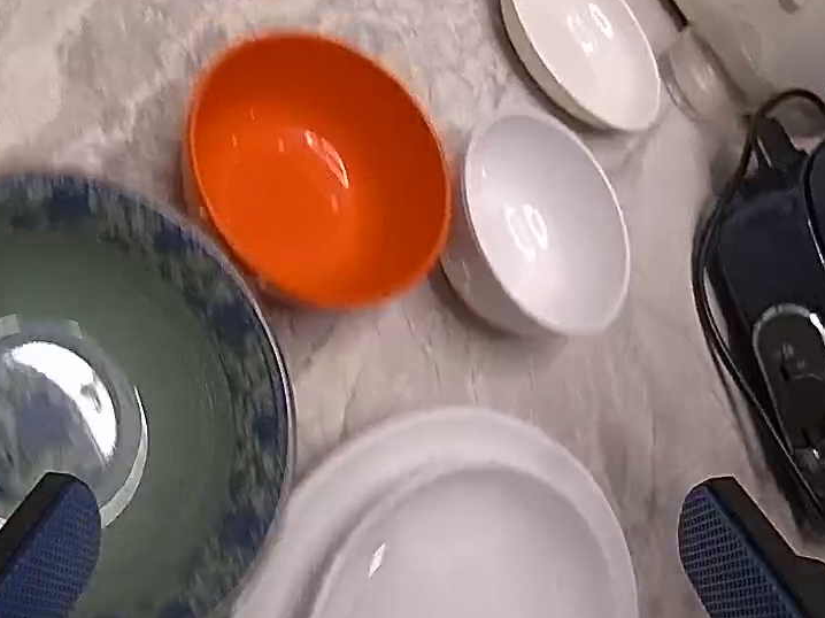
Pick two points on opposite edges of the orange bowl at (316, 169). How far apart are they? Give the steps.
Real size ≈ 11.5 cm
Edges: (227, 50), (407, 286)
Size in pixels = √((407 - 227)² + (286 - 50)²) = 297 px
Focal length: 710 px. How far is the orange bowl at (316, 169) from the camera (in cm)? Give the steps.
Distance from the camera = focal length × real size / size in pixels = 710 × 11.5 / 297 = 27.5 cm
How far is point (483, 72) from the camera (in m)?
0.405
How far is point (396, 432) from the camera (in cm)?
28.0
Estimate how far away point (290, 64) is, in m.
0.273
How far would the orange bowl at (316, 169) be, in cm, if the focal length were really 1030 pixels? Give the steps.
Distance from the camera = focal length × real size / size in pixels = 1030 × 11.5 / 297 = 39.9 cm
